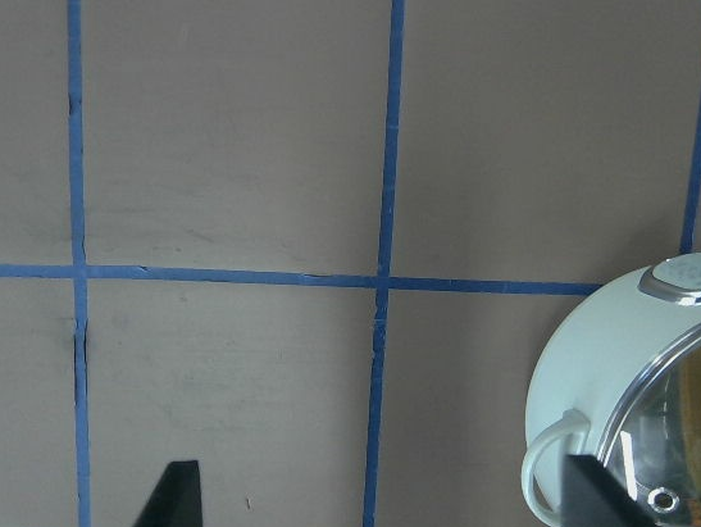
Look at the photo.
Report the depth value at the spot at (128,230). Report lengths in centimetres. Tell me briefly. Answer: The spot at (128,230) is at a depth of 45.8 cm.
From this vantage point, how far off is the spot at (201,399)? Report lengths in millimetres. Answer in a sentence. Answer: In this image, the depth of the spot at (201,399) is roughly 483 mm.
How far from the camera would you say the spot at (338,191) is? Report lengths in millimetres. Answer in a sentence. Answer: The camera sees the spot at (338,191) at a depth of 461 mm.
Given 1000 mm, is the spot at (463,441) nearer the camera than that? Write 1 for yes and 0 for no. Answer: 1
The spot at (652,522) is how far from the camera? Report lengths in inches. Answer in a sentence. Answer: The camera is separated from the spot at (652,522) by 4.6 in.
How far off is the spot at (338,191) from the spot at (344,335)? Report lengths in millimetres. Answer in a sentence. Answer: A straight line from the spot at (344,335) to the spot at (338,191) would be 116 mm long.
